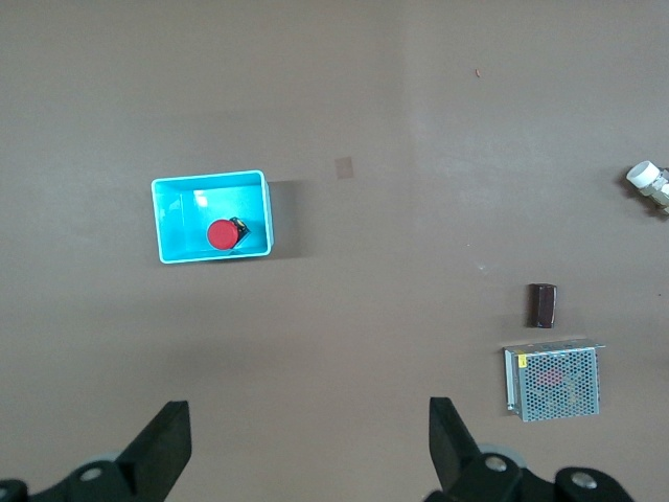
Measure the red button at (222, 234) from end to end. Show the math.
True span ≈ 3.8 cm
Edges: (207, 234), (237, 234)
Span in the image = 237 - 207 = 30 px
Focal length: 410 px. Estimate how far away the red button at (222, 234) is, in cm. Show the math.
Depth = focal length · true span / span in the image = 410 · 3.8 / 30 = 51.9 cm
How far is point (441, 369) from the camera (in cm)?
60.1
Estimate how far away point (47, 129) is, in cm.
57.3
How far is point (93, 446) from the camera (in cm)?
61.0
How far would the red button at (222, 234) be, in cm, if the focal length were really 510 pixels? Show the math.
Depth = focal length · true span / span in the image = 510 · 3.8 / 30 = 64.6 cm
